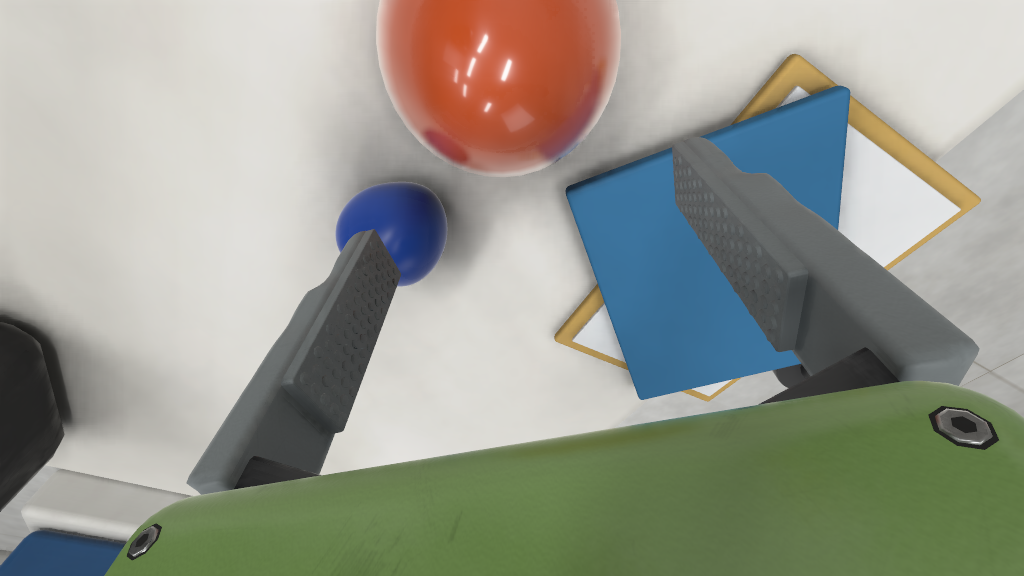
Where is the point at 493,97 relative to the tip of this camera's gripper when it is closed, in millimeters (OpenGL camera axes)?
(-9, 36, 14)

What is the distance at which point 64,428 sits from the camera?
1.321ft

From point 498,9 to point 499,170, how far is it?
60mm

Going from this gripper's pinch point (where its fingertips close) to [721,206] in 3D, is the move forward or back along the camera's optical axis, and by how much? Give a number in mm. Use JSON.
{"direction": "back", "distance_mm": 46}

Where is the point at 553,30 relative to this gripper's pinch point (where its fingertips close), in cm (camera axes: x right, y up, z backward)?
(1.0, 5.6, 1.7)

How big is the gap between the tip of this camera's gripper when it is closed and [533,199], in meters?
0.107

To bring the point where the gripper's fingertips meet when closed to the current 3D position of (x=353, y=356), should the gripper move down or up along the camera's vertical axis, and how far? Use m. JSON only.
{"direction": "down", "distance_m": 0.045}

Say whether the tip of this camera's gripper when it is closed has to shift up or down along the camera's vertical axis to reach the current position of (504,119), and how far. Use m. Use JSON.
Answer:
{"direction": "up", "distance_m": 0.031}

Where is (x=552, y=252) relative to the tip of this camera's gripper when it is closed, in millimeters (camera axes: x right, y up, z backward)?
(24, -2, -126)

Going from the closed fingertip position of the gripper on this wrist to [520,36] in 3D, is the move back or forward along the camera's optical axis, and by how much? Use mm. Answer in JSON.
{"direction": "back", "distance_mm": 20}

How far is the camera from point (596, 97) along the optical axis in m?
0.155

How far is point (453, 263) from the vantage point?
0.905 feet

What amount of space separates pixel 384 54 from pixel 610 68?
0.282ft

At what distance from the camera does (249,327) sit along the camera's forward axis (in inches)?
12.40

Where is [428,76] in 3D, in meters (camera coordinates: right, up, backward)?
(-0.028, 0.071, -0.135)

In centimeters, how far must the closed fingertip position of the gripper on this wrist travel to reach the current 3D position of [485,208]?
11.1

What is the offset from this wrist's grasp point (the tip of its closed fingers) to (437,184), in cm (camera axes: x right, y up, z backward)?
(-4.8, 3.6, -9.7)

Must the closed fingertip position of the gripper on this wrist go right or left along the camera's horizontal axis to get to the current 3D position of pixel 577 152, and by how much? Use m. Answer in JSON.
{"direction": "right", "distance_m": 0.034}

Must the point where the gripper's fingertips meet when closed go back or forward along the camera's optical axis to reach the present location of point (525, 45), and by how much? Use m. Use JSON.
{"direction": "back", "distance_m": 0.019}

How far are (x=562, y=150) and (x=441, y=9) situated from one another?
0.225ft
